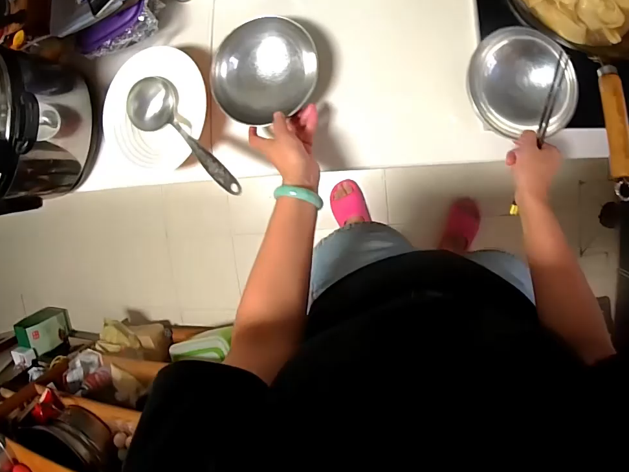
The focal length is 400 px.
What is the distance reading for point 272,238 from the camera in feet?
1.568

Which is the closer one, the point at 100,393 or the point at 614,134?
the point at 614,134

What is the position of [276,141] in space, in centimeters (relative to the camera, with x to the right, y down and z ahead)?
(-5.5, -12.9, 53.9)

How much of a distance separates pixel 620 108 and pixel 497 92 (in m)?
0.191

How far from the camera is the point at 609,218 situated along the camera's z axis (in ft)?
4.191

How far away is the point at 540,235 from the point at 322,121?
14.89 inches

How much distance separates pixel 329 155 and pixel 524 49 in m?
0.342

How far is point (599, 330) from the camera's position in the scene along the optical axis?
0.344 m

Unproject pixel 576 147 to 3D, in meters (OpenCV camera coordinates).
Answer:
(0.439, -0.145, 0.552)

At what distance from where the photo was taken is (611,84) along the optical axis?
0.371 metres

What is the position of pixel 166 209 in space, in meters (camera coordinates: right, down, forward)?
(-0.590, -0.088, 1.492)

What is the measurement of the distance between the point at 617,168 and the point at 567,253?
12.9 centimetres

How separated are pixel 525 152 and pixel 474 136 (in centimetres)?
21.0

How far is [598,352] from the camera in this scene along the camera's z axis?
1.084 ft

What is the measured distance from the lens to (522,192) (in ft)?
1.489

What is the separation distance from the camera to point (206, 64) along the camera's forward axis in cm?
56.3

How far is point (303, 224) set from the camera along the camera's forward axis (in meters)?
0.492

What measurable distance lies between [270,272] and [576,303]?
0.345 metres

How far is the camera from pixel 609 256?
1300mm
